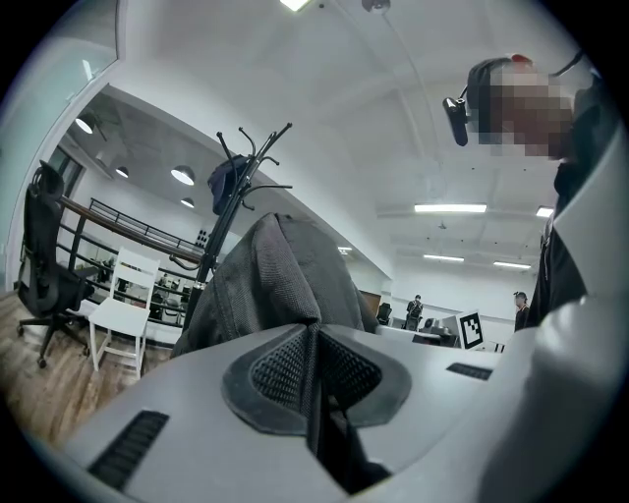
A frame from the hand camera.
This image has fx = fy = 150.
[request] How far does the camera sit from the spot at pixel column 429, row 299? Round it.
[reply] It's 15 feet away.
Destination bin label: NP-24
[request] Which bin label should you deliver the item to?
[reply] NP-24
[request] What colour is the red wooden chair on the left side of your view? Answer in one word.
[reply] White
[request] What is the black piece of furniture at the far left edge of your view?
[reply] An office chair
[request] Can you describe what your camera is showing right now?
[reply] A fisheye view of a bright indoor workspace with dark fabric held up close in front of the gripper, chairs and a coat stand on the left, and a few people on the right and in the background.
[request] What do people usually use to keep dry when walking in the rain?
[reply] An umbrella
